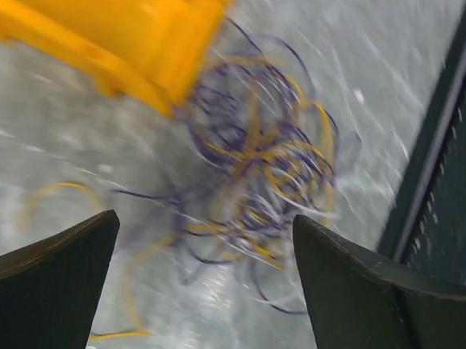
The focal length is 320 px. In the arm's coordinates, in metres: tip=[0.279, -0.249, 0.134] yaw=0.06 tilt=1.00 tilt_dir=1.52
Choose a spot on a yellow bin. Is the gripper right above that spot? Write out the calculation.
Yellow bin: at (140, 39)
Going straight down, the gripper lands at: (185, 219)
Gap right in the image: about -0.041 m
Gap up in the image: about 0.151 m
Image right, in the arm's axes = (cos(yaw), sin(yaw)) = (cos(0.06), sin(0.06)) = (0.998, 0.060)
Image up, in the arm's axes = (-sin(yaw), cos(yaw)) = (-0.060, 0.998)
Move = gap right * image right + gap up * image up = -0.041 * (0.998, 0.060) + 0.151 * (-0.060, 0.998) = (-0.050, 0.148) m
New position = tip + move = (0.279, -0.249) + (-0.050, 0.148) = (0.229, -0.101) m
Length of the move = sqrt((-0.050)^2 + 0.148^2) = 0.156 m
Lined up (within 0.02 m)? 0.156 >= 0.02, so no
